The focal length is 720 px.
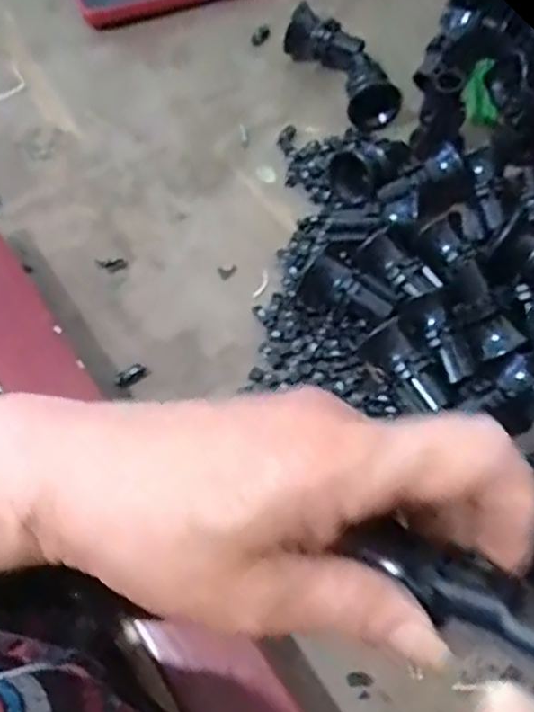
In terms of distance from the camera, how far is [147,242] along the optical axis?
0.407 m

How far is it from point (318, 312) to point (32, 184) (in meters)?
0.193

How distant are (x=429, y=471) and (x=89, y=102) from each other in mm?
366

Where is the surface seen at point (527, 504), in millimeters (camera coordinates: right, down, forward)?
(67, 38, 187)

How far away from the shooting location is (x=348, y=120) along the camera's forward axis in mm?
436

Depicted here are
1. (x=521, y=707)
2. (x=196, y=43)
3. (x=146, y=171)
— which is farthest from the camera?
(x=196, y=43)

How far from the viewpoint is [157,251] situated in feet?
1.322

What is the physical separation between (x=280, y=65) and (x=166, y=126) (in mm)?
86

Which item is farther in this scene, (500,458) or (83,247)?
(83,247)

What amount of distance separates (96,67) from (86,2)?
64 mm

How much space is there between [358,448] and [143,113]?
33.7cm

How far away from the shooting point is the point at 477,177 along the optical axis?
0.387 metres

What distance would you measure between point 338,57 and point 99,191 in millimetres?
170

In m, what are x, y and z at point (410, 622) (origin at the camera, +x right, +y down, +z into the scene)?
(0.040, 0.074, 0.200)

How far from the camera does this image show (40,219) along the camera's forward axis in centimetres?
41.5

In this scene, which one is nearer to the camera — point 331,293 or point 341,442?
point 341,442

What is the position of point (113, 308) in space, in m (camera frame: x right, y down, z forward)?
(-0.082, -0.025, 0.383)

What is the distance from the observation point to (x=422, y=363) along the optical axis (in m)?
0.333

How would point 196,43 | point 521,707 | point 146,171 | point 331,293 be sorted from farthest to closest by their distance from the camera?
point 196,43, point 146,171, point 331,293, point 521,707

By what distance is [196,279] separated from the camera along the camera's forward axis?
39.1 cm

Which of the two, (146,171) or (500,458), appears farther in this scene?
(146,171)

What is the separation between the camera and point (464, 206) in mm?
400

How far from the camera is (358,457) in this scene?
0.178m
